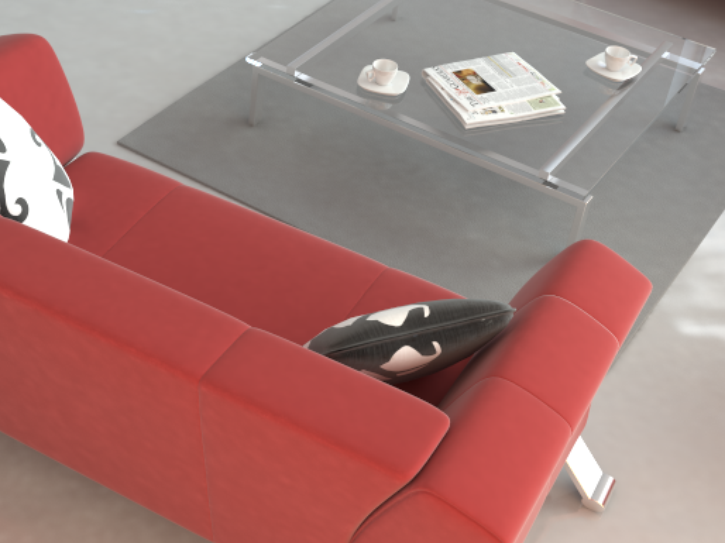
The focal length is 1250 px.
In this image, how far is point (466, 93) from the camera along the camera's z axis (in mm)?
3866

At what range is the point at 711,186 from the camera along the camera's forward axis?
421cm

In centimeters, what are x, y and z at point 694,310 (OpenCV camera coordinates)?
(94, 11, 371)

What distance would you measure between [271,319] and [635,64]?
1861 millimetres

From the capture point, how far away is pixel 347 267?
303cm

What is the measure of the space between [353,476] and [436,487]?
15 cm

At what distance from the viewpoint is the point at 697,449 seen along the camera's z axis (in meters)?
3.27

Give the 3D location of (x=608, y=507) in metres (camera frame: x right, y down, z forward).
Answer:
(0.58, 0.56, 3.08)

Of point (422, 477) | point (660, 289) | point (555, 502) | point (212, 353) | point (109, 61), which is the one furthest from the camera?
point (109, 61)

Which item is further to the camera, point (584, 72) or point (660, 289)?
point (584, 72)

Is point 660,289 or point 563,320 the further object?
point 660,289

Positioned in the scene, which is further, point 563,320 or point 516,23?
point 516,23

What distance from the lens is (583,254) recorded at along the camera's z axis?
2699mm

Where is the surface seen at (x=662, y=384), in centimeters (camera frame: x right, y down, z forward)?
(79, 30, 345)

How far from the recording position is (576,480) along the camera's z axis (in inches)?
119

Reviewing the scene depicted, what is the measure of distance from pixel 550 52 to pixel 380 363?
209 centimetres

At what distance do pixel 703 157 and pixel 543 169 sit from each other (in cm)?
94

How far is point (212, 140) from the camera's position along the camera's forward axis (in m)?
4.07

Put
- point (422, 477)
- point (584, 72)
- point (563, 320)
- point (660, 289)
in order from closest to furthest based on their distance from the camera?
point (422, 477) < point (563, 320) < point (660, 289) < point (584, 72)

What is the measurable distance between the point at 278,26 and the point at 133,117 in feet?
2.82

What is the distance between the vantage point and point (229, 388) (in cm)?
218

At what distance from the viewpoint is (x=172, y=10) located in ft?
15.6

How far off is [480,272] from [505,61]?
0.76 metres
